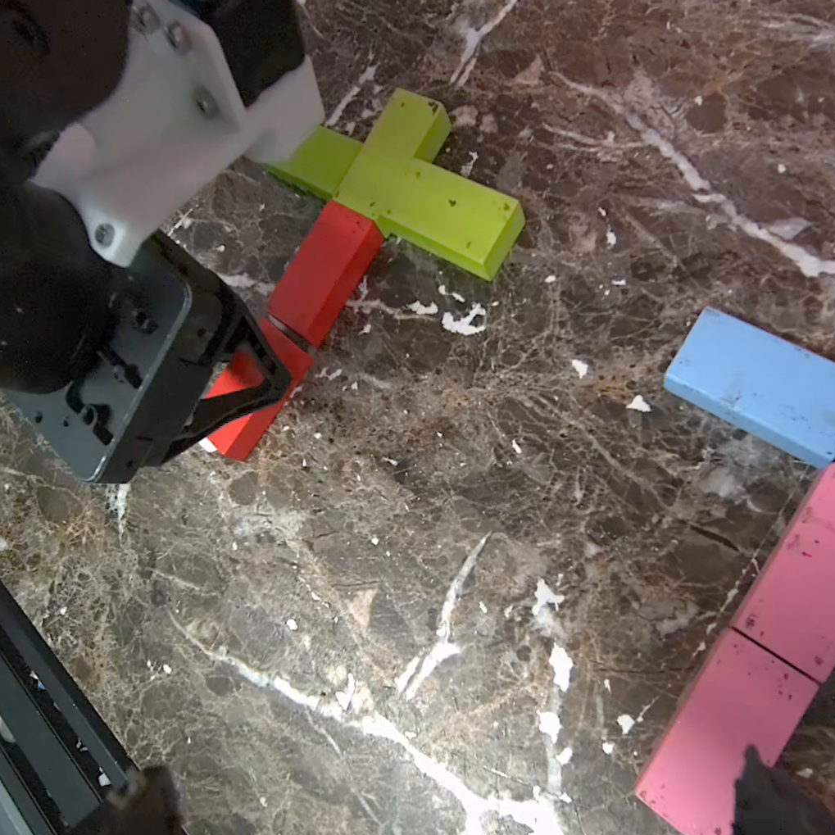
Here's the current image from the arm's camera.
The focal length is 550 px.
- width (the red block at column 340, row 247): 1.3 inches
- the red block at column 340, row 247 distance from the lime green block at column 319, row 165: 1.9 inches
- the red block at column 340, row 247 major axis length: 2.4 inches
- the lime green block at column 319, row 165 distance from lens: 10.9 inches
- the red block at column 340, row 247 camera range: 10.4 inches
